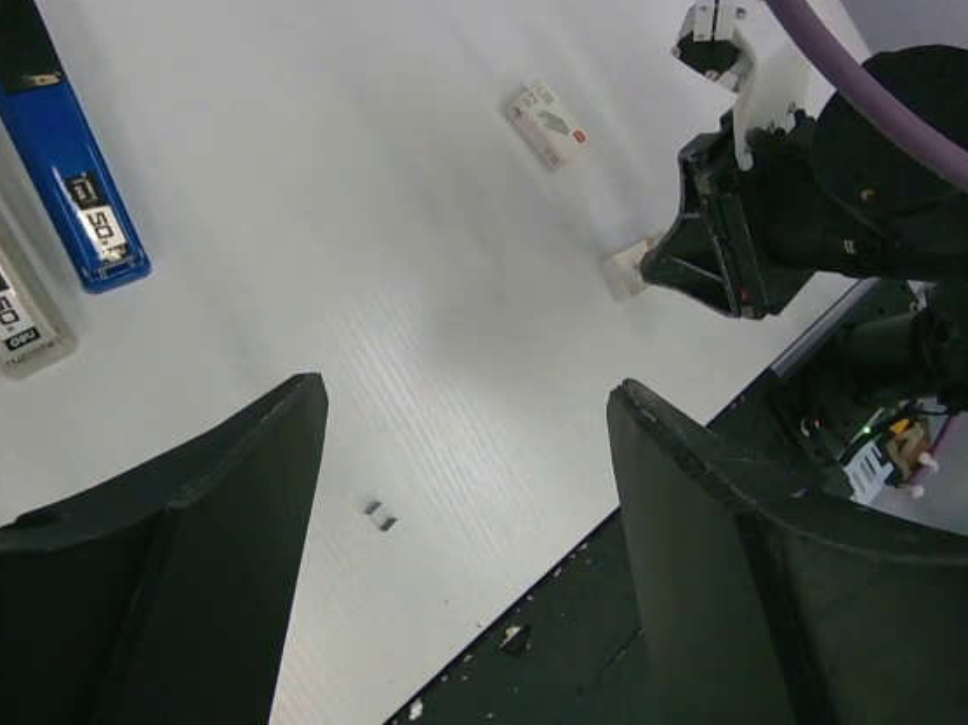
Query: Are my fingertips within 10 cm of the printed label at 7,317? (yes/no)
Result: No.
